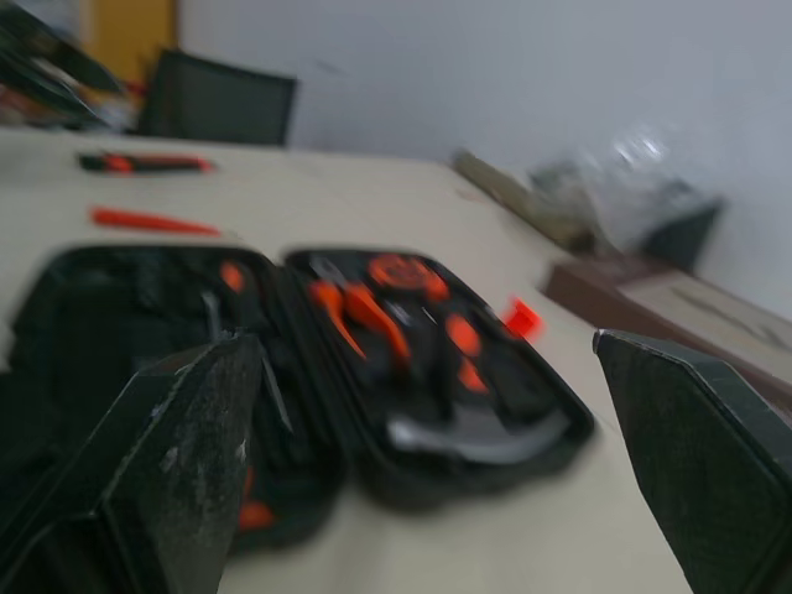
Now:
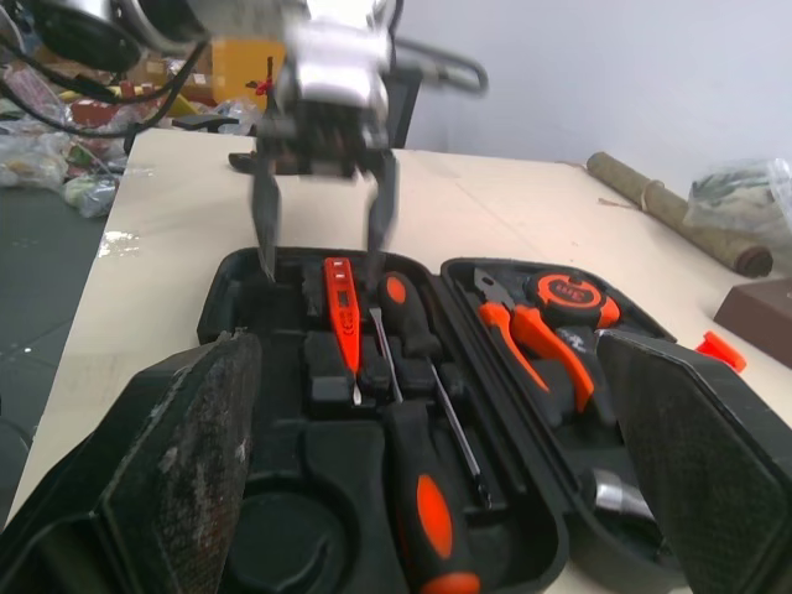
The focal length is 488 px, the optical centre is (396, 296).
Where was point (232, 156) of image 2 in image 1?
[83, 157]
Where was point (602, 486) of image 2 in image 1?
[399, 431]
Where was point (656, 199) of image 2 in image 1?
[508, 191]
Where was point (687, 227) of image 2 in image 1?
[531, 214]
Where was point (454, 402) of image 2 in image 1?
[277, 372]
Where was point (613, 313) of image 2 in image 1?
[439, 289]
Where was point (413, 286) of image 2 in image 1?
[252, 274]
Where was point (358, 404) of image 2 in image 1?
hidden
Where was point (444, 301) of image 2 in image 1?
[279, 285]
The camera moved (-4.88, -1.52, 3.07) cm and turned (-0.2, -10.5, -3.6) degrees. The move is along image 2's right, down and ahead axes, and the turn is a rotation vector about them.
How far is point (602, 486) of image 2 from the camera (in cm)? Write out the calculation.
Same point in image 1: (399, 431)
Lens distortion: small
Without the rotation = (399, 431) rotated by (0.2, 10.5, 3.6) degrees = (481, 434)
Shift in x = 481 − 602 = -121 px
Pixels from centre = 481 − 396 = 85 px
Depth = (focal length × move right − pixels from centre × move ahead) / shift = (488 × (-4.88) − 85 × 3.07) / (-121) = (-2381.44 − 260.95) / (-121) = -2642.39 / (-121) = 21.8 cm
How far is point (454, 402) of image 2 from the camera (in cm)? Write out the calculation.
Same point in image 1: (277, 372)
Lens distortion: small
Without the rotation = (277, 372) rotated by (0.2, 10.5, 3.6) degrees = (364, 364)
Shift in x = 364 − 454 = -90 px
Pixels from centre = 364 − 396 = -32 px
Depth = (focal length × move right − pixels from centre × move ahead) / shift = (488 × (-4.88) − (-32) × 3.07) / (-90) = (-2381.44 − (-98.24)) / (-90) = -2283.2 / (-90) = 25.4 cm
